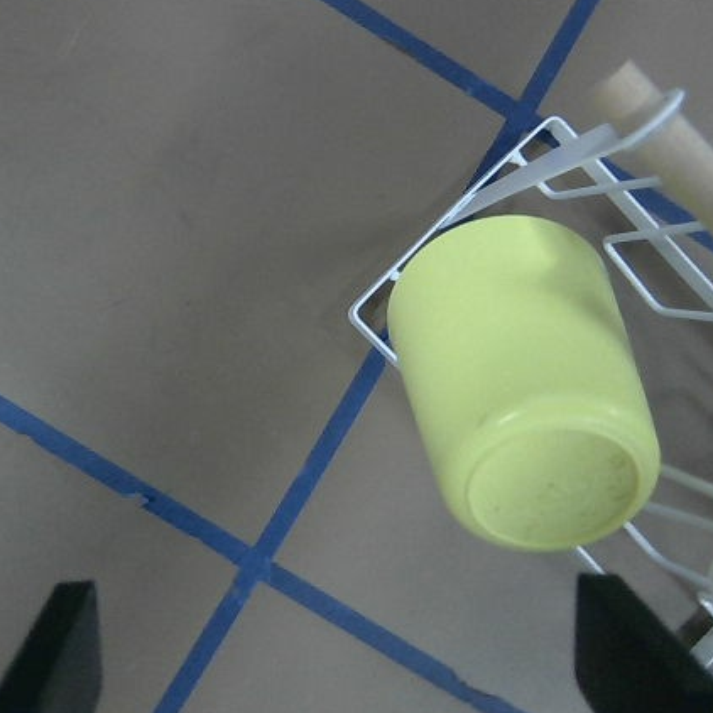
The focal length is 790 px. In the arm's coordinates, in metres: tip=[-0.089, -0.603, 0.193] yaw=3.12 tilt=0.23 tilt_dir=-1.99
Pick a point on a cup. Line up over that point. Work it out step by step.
Cup: pixel (509, 337)
Where the gripper would land: (264, 485)
Error right in the picture ≈ 0.058 m
Error up in the picture ≈ 0.055 m
Picture right, in the arm's axes = (cos(yaw), sin(yaw)) = (cos(3.12), sin(3.12)) = (-1.000, 0.022)
Picture up, in the arm's axes = (-sin(yaw), cos(yaw)) = (-0.022, -1.000)
Move = error right × picture right + error up × picture up = 0.058 × (-1.000, 0.022) + 0.055 × (-0.022, -1.000) = (-0.059, -0.054) m
Target = tip + move = (-0.089, -0.603) + (-0.059, -0.054) = (-0.148, -0.657) m
Distance to move = √((-0.059)² + (-0.054)²) = 0.080 m
Lined up before moving (within 0.02 m)? 0.080 ≥ 0.02, so no
